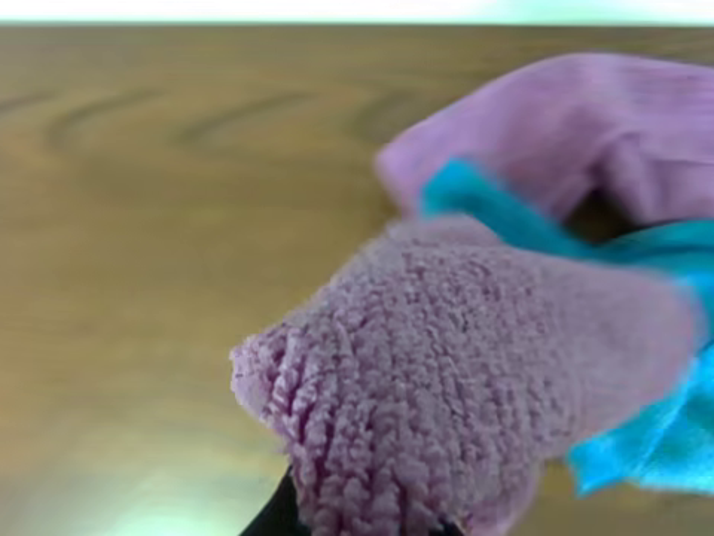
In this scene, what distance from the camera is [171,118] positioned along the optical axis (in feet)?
1.235

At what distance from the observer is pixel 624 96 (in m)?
0.324

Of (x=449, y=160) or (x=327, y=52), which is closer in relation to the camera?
(x=449, y=160)

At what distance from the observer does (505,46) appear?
383 mm

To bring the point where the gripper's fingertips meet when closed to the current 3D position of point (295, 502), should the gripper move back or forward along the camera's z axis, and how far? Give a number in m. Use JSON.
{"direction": "back", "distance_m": 0.037}

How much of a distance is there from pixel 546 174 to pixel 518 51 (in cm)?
12.5

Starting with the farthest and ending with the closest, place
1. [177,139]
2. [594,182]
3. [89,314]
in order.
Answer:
[177,139], [89,314], [594,182]

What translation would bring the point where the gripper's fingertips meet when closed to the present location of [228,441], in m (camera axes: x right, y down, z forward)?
(-0.084, 0.081, 0.225)

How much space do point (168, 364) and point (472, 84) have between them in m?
0.307

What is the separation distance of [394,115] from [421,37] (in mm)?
73

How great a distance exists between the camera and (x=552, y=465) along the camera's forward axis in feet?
1.019

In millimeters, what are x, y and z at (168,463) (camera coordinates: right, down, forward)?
(-125, 130, 317)

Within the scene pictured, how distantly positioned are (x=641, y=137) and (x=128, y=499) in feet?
1.327

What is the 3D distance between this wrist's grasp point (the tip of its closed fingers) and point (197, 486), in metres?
0.265

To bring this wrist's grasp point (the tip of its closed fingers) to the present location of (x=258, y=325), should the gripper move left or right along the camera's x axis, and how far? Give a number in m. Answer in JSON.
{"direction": "left", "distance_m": 0.068}

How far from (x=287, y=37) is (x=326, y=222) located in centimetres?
16.3

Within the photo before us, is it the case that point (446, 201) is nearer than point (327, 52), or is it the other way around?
point (446, 201)

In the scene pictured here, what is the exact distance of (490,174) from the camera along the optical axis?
12.98 inches

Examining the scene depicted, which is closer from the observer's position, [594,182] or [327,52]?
[594,182]

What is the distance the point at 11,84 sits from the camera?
388 mm

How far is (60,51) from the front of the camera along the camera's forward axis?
39.4cm

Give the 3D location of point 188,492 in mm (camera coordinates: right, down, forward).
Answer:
(-111, 147, 313)

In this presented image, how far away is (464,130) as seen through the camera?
349 mm

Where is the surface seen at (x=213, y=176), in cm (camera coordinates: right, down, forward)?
(-10.9, -6.9, 36.4)

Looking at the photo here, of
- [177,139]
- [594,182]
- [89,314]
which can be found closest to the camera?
[594,182]

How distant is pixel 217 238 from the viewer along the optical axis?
1.156 ft

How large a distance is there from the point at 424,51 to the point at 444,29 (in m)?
0.026
